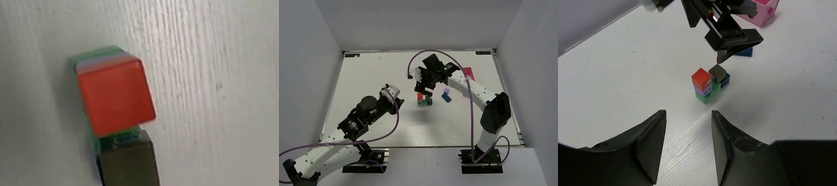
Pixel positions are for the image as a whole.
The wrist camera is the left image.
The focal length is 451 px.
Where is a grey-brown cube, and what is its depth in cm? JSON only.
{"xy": [130, 166], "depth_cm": 24.6}
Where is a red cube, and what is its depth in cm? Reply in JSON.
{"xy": [115, 93], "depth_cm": 20.2}
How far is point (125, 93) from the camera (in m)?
0.20
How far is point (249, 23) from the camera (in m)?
0.30
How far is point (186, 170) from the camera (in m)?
0.32
